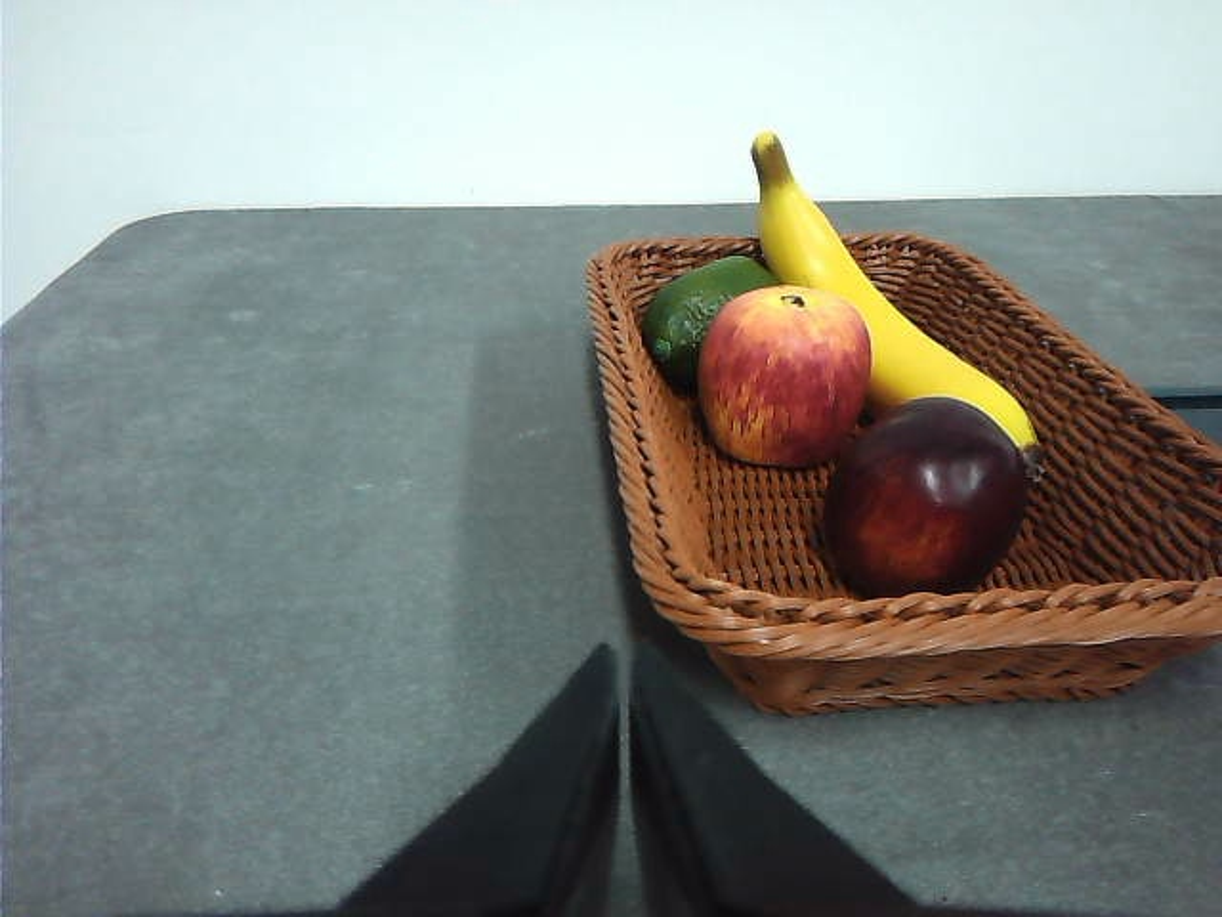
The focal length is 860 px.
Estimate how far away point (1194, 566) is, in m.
0.27
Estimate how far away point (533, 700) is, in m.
0.27
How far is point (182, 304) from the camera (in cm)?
52.3
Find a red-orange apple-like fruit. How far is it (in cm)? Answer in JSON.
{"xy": [783, 373], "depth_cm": 32.9}
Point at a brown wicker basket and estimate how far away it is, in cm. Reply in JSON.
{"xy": [1104, 591], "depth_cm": 22.3}
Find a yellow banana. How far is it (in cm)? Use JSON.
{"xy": [804, 249], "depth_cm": 41.0}
